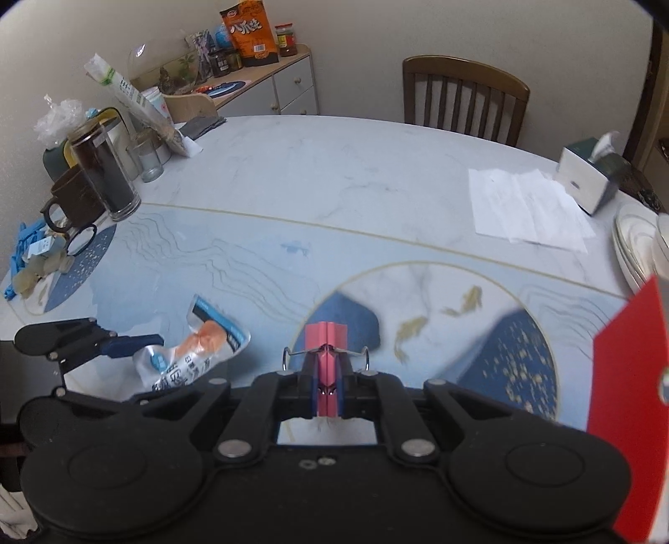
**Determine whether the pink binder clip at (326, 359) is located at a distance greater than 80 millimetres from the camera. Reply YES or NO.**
YES

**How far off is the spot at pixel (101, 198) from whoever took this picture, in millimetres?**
Roughly 399 millimetres from the viewpoint.

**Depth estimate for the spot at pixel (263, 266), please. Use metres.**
Roughly 0.335 metres.

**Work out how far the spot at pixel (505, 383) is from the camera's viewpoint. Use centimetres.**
22.8 centimetres.

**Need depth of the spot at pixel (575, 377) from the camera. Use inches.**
Maybe 8.5 inches.

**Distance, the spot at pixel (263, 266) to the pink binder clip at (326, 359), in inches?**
About 8.8 inches apart.

